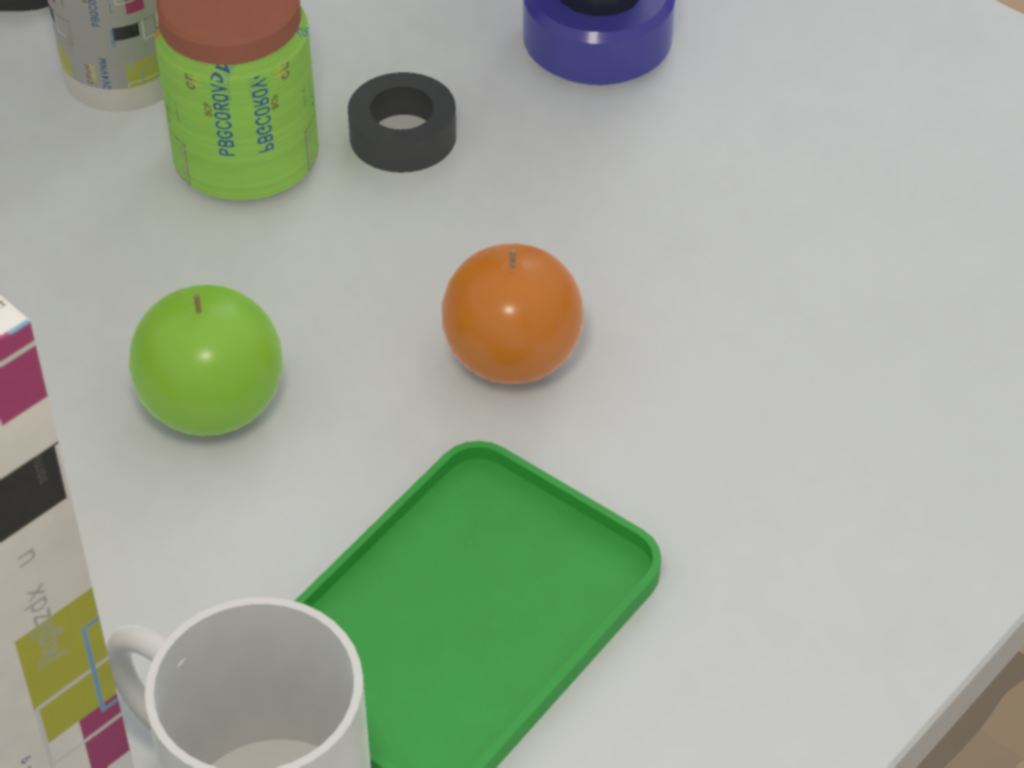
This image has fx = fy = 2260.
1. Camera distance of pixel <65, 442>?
100.6cm
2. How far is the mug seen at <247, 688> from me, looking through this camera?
86.9cm
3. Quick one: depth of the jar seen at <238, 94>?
105.0cm
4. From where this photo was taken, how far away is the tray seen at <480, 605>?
94.3cm
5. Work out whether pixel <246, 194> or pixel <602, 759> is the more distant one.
Pixel <246, 194>
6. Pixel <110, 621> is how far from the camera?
94.1cm
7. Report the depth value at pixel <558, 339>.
99.6cm
